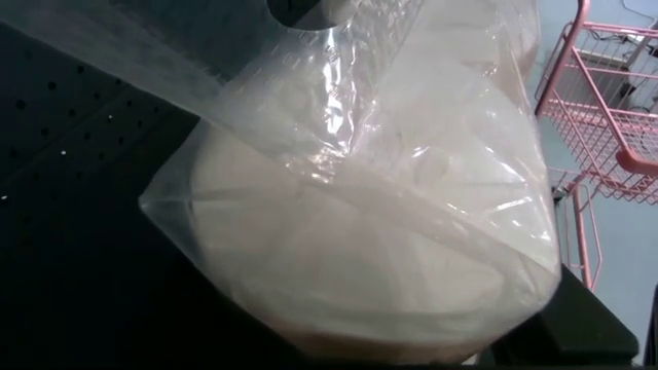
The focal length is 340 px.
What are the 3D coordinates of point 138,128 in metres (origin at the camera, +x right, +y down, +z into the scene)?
(-0.182, -0.062, 0.319)

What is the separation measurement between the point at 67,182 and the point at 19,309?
95mm

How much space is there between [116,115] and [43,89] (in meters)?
0.060

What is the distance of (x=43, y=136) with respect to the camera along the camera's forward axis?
243 mm

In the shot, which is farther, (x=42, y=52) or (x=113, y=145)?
(x=113, y=145)

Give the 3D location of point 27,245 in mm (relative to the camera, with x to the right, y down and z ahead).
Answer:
(-220, 38, 243)

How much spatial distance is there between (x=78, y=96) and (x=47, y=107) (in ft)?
0.085

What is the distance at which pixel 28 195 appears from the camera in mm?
237

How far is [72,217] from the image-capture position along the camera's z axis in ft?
0.859

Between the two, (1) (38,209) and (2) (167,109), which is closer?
(1) (38,209)

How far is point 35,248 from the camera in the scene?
0.801 feet

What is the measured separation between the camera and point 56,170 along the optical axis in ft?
0.830

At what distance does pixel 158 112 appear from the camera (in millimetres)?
337

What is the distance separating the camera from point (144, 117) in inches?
12.76

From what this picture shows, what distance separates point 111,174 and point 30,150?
0.063 meters

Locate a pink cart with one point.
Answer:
[617,113]

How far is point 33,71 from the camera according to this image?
0.233 m
